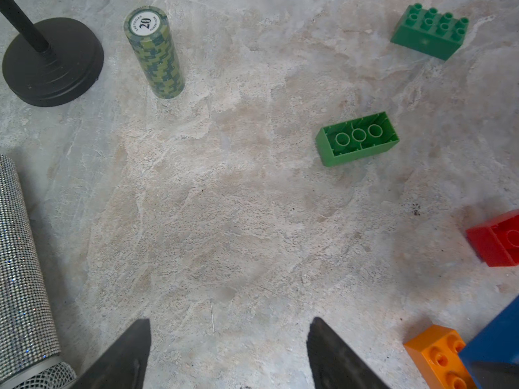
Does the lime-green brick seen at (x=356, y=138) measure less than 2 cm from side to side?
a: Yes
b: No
b
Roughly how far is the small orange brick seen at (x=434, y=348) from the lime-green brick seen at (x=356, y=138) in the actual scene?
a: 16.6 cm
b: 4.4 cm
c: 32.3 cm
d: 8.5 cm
a
